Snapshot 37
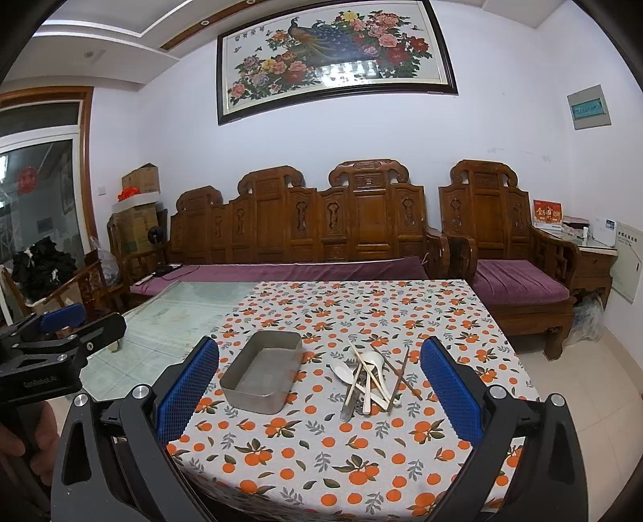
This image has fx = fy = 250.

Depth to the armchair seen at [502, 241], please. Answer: Roughly 1.30 m.
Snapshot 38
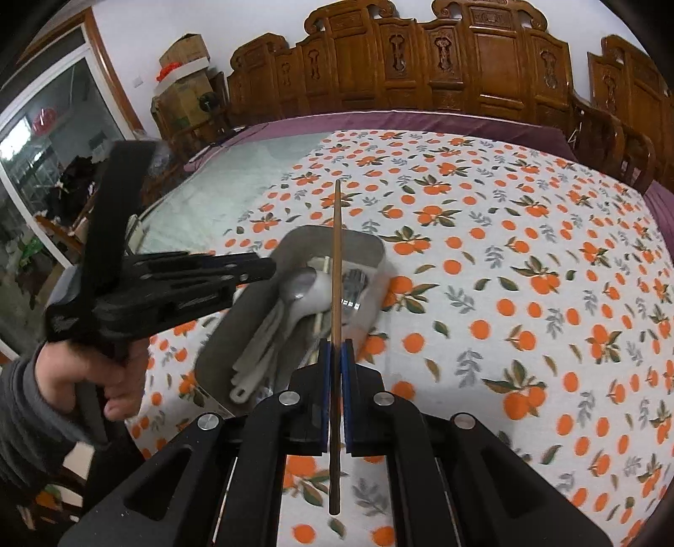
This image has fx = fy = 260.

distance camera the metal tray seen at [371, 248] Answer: Roughly 0.27 m.
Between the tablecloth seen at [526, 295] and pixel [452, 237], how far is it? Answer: Roughly 0.12 m.
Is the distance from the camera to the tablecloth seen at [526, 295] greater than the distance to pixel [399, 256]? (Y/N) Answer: N.
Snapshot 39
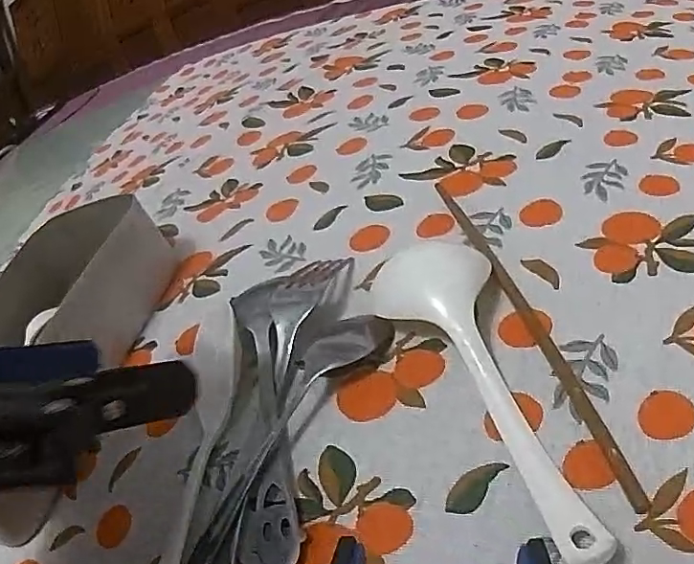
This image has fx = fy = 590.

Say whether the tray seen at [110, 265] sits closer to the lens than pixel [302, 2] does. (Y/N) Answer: Y.
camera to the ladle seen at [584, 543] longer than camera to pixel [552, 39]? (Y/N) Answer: N.
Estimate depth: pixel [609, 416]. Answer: Roughly 0.18 m.
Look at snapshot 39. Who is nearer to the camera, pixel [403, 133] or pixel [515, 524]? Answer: Pixel [515, 524].
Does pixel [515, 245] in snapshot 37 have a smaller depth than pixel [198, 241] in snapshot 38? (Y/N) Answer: N.
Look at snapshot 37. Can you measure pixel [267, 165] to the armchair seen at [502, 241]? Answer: Roughly 1.73 m.
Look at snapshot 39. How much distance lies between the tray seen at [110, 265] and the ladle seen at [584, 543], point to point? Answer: Roughly 0.27 m.
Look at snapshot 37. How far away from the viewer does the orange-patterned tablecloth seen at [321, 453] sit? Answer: Roughly 0.31 m.
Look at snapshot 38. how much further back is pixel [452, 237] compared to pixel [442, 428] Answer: Roughly 0.23 m.
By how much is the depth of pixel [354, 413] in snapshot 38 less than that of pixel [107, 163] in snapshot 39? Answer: 0.53 m.
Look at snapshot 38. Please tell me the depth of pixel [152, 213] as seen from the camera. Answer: Roughly 0.70 m.
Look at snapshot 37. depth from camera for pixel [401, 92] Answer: Roughly 1.27 m.
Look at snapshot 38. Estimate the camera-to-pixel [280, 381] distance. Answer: Roughly 0.24 m.
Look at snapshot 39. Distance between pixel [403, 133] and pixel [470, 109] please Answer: Roughly 0.05 m.
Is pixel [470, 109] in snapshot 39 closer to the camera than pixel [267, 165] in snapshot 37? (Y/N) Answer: Y.
